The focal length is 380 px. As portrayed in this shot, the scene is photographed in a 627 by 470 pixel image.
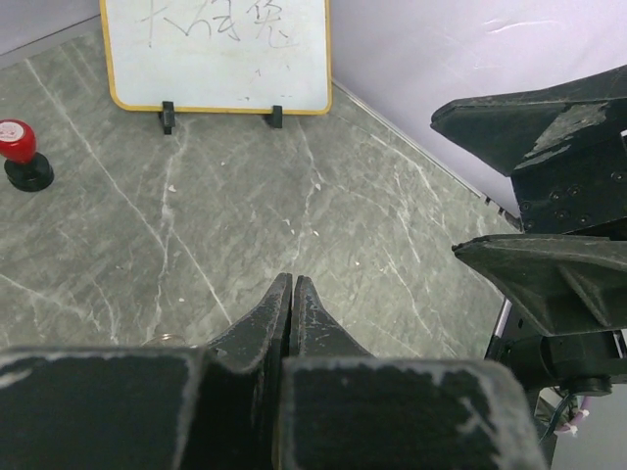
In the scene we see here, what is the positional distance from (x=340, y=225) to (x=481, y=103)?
38.0 cm

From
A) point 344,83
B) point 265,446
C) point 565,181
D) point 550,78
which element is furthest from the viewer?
point 344,83

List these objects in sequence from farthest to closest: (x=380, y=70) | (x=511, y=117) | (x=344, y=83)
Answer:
(x=344, y=83) > (x=380, y=70) > (x=511, y=117)

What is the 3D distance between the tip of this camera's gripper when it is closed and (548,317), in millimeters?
104

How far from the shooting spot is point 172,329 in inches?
15.62

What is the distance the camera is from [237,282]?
442 mm

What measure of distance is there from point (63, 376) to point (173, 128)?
20.61 inches

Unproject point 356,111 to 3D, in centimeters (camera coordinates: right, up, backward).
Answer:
(7.3, 21.2, -64.2)

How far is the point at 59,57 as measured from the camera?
0.49 meters

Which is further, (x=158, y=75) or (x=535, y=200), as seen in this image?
(x=158, y=75)

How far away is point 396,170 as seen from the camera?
609mm

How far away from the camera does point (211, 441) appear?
4.2 cm

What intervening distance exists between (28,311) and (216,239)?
19.5 centimetres

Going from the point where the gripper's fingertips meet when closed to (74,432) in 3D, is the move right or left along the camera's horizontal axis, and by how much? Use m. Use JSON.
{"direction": "left", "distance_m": 0.020}

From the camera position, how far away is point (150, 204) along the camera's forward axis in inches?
17.65

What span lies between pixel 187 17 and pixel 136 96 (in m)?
0.12

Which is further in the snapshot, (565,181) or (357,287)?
(357,287)

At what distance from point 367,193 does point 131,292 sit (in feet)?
1.12

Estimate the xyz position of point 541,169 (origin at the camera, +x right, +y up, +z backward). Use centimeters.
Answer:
(11.6, 3.4, -19.2)

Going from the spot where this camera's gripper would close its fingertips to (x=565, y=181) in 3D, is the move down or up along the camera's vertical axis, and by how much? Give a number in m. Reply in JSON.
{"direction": "up", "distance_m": 0.046}

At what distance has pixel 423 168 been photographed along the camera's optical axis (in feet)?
2.08

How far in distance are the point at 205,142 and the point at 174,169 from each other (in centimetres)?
6.1

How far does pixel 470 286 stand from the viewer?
1.819 ft

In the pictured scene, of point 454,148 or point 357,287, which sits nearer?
point 357,287

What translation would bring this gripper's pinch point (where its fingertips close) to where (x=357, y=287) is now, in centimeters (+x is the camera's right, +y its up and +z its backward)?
(5.6, -4.5, -34.2)

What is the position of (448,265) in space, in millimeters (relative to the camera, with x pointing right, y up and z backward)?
(198, -41, -558)

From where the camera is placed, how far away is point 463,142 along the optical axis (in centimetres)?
16.7
